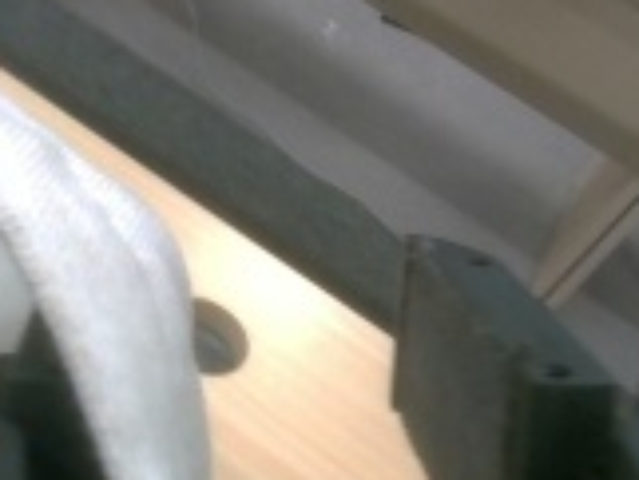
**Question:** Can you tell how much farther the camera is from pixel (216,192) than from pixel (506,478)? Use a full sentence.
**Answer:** Depth-wise, pixel (216,192) exceeds pixel (506,478) by 154 cm.

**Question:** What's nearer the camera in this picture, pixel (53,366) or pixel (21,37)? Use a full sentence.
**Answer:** Between pixel (53,366) and pixel (21,37), the one closer to the camera is pixel (53,366).

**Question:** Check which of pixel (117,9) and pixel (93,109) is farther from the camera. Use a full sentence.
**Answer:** Measured from the camera, the farther of pixel (117,9) and pixel (93,109) is pixel (117,9).

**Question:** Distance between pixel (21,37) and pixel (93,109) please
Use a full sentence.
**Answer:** The Euclidean distance from pixel (21,37) to pixel (93,109) measures 23 cm.

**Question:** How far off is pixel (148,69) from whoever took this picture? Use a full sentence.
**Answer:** The distance between the camera and pixel (148,69) comes out to 179 cm.

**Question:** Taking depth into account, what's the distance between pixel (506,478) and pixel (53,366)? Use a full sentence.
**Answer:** Pixel (506,478) and pixel (53,366) are 4 cm apart.

